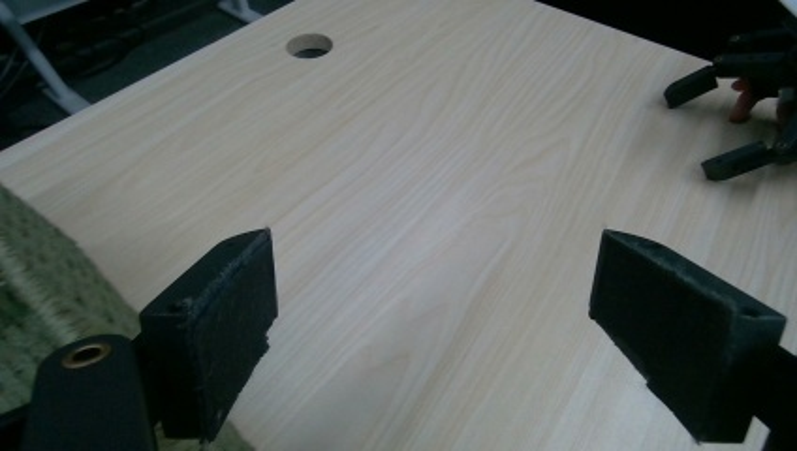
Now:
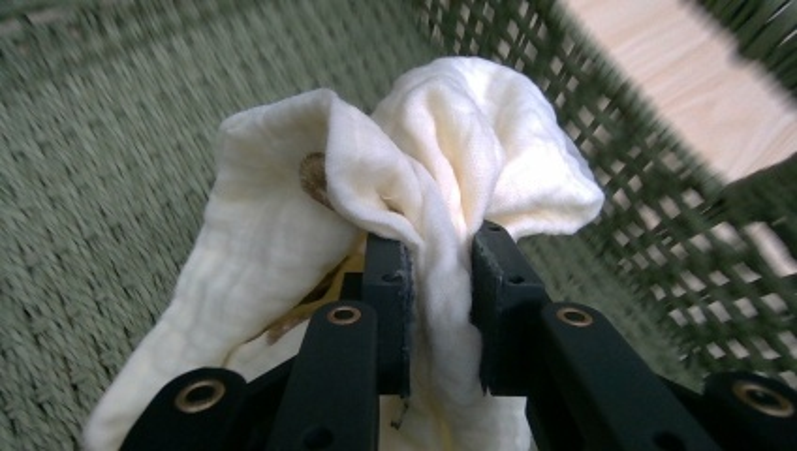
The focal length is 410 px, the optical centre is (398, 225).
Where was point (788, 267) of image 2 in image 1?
out of view
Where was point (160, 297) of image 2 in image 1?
out of view
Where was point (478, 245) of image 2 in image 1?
on the gripper
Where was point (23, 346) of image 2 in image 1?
out of view
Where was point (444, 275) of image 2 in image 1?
out of view
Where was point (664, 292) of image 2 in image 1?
out of view
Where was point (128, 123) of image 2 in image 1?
out of view
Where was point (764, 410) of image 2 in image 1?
on the gripper
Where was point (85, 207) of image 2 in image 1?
out of view
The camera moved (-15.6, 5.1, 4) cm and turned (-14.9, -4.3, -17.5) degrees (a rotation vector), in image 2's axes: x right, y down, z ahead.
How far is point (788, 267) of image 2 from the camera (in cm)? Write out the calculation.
In image 1: out of view, so can't triangulate
Depth ≈ 11.9 cm
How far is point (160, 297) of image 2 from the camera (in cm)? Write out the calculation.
In image 1: out of view, so can't triangulate
Depth ≈ 16.3 cm
